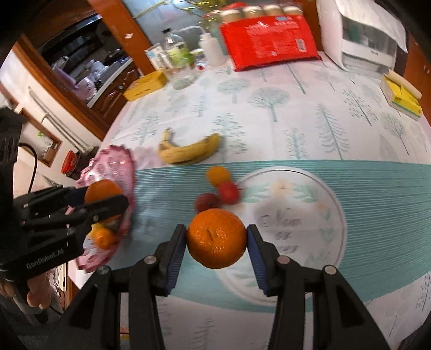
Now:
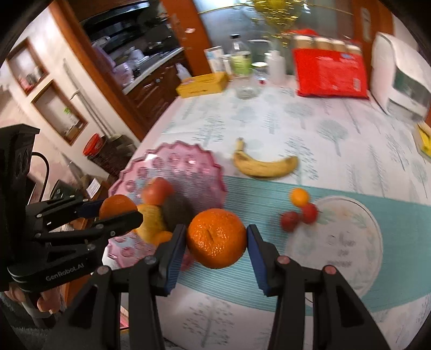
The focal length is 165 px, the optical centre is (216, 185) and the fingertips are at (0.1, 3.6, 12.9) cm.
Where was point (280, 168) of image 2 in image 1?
[197, 150]
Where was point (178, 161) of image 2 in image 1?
[115, 164]
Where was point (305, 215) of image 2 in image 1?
[224, 196]
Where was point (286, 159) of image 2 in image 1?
[205, 138]
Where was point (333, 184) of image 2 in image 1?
[265, 154]
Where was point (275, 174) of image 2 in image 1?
[193, 157]
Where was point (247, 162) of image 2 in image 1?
[167, 150]
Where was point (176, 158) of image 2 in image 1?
[113, 161]
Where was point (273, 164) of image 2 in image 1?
[190, 147]
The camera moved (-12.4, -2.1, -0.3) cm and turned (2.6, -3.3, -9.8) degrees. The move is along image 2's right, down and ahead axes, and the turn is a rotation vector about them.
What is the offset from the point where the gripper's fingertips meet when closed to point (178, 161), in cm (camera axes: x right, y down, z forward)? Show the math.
In image 1: (115, 164)
Lens distortion: too large to triangulate
Depth ~ 34.8 cm
Right of the camera ~ -8.2 cm
Down from the camera ~ -5.1 cm
From the fingertips = (right, down, depth) - fingertips = (-8.2, -5.1, 34.8) - (0.1, 3.6, 12.9) = (-8.3, -8.7, 21.9) cm
Is that point where the fingertips would close? no
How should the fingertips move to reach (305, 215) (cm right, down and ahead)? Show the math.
In image 1: (224, 196)
Lens distortion: too large to triangulate
Depth ~ 23.0 cm
Right of the camera ~ 14.1 cm
Down from the camera ~ 4.8 cm
From the fingertips = (right, down, depth) - fingertips = (14.1, 4.8, 23.0) - (0.1, 3.6, 12.9) = (14.0, 1.2, 10.1) cm
Is that point where the fingertips would close? no
